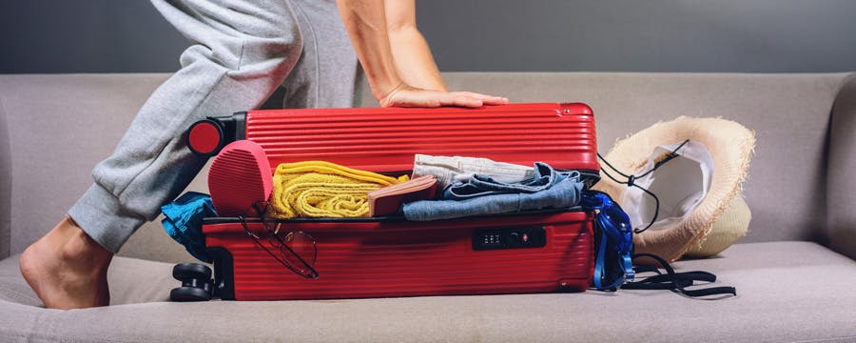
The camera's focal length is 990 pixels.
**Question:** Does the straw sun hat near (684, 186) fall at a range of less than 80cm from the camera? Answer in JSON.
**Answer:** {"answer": false}

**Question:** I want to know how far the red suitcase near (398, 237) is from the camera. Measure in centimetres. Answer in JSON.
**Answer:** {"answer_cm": 130.0}

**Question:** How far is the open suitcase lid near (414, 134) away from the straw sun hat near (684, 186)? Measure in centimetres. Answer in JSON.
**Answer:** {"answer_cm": 61.8}

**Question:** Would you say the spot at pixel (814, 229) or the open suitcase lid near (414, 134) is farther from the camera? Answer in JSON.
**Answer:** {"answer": "spot at pixel (814, 229)"}

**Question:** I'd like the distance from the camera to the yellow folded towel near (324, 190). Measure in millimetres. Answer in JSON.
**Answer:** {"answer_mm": 1305}

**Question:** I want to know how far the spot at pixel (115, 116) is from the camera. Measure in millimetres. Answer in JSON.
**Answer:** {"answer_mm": 1930}

